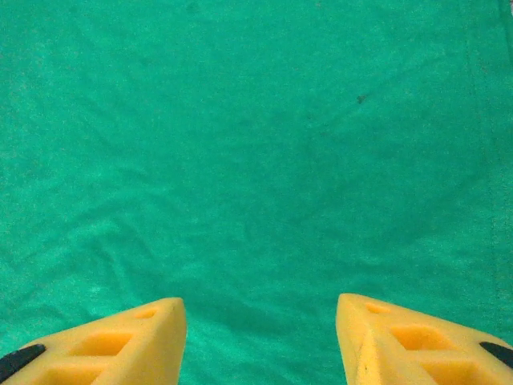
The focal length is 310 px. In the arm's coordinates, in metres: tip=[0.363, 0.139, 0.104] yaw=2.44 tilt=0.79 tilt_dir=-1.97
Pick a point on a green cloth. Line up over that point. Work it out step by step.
Green cloth: pixel (255, 160)
Where the gripper would land: (303, 301)
Offset right in the picture: about -0.025 m
Offset up in the picture: about 0.085 m
Picture right, in the arm's axes = (cos(yaw), sin(yaw)) = (cos(2.44), sin(2.44)) = (-0.764, 0.645)
Picture up, in the arm's axes = (-sin(yaw), cos(yaw)) = (-0.645, -0.764)
Move = offset right * picture right + offset up * picture up = -0.025 * (-0.764, 0.645) + 0.085 * (-0.645, -0.764) = (-0.036, -0.081) m
New position = tip + move = (0.363, 0.139) + (-0.036, -0.081) = (0.327, 0.058) m
Distance to move = sqrt((-0.036)^2 + (-0.081)^2) = 0.089 m
Lined up before the move (within 0.02 m)? 0.089 >= 0.02, so no
